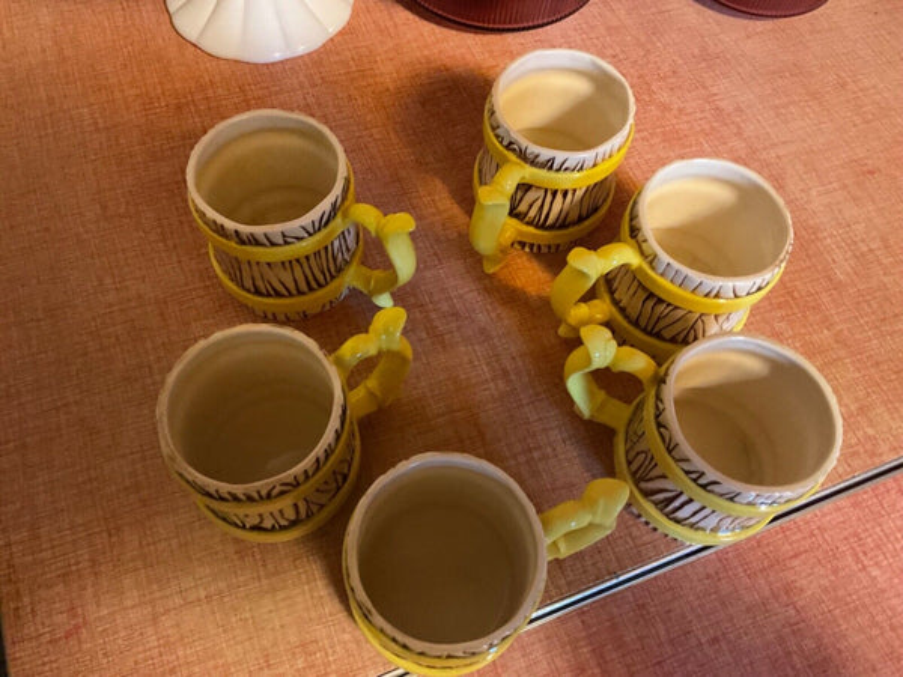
What does the ceramic mug near x=712, y=431 measure across?
(1) 4.8 inches
(2) 20.0 inches
(3) 9.8 inches
(4) 2.3 inches
-> (1) 4.8 inches
Please check if the mug rim near x=444, y=646's width goes beyond 5 inches.
(1) Yes
(2) No
-> (2) No
I'm curious how wide the curved handle loop near x=386, y=366 is.
(1) 0.6 inches
(2) 1.3 inches
-> (2) 1.3 inches
From the camera, how far is the mug rim near x=444, y=646?
(1) 31.1 inches
(2) 16.7 inches
-> (2) 16.7 inches
